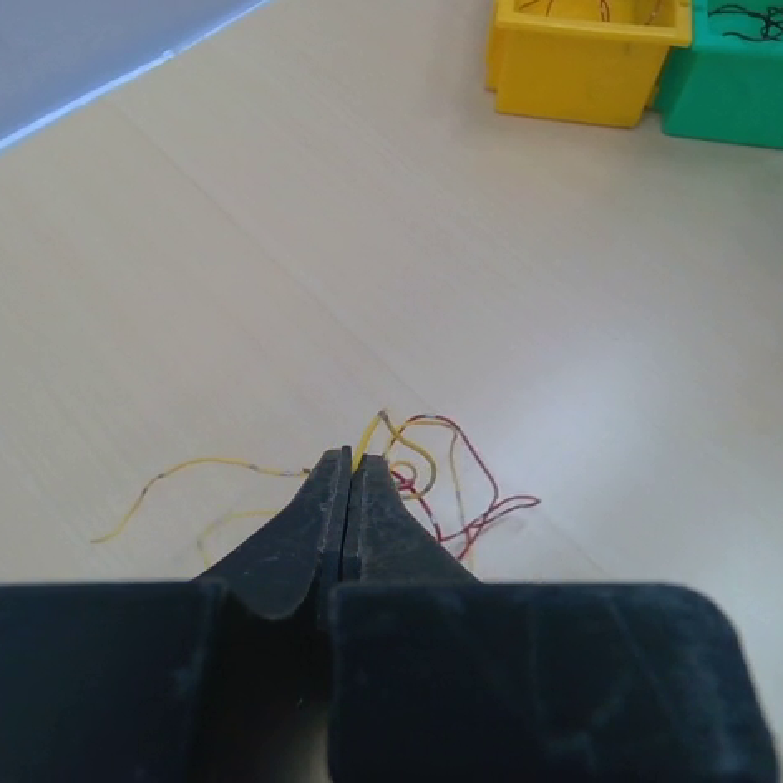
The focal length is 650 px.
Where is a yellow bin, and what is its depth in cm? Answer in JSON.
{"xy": [578, 53], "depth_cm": 41.5}
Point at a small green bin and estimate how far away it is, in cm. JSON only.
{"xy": [772, 87], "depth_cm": 41.2}
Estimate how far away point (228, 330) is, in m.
0.392
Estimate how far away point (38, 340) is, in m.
0.390
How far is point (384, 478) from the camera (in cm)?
12.4
